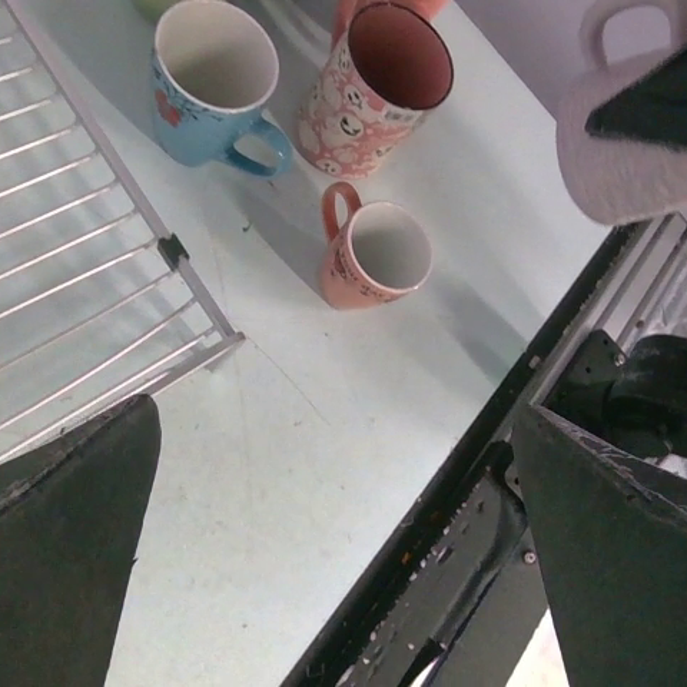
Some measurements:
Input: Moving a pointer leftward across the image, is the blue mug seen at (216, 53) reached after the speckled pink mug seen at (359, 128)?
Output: yes
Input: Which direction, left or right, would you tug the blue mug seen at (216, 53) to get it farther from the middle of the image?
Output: left
